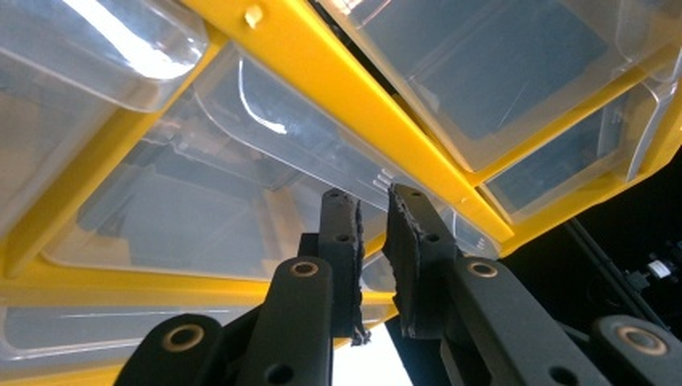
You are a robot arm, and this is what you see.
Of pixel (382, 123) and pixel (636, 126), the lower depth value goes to pixel (382, 123).
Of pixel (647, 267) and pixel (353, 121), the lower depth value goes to pixel (353, 121).
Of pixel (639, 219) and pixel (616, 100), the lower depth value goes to pixel (616, 100).
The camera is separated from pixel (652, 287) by 116 centimeters.
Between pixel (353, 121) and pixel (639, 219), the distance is 155 centimeters.
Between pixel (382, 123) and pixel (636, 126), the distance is 15 centimeters.
